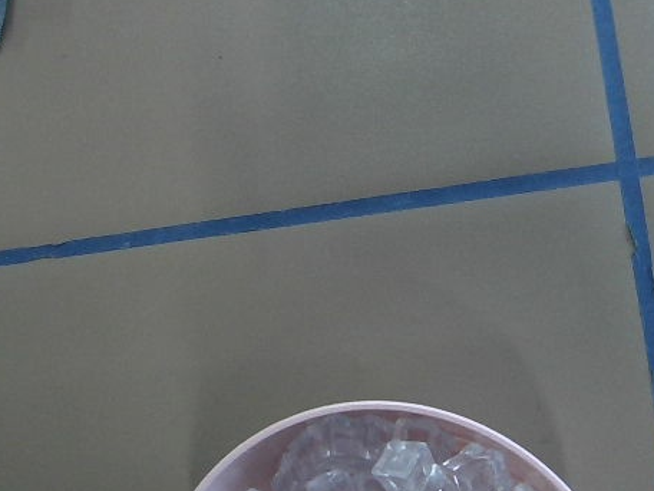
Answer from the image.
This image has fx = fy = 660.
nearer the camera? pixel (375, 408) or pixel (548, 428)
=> pixel (375, 408)
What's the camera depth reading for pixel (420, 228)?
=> about 37.9 cm
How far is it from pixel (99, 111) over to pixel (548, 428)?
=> about 32.4 cm
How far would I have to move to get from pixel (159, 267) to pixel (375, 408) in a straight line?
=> about 18.0 cm
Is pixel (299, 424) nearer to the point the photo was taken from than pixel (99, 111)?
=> yes
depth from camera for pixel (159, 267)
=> about 40.0 cm
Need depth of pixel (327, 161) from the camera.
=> about 38.9 cm
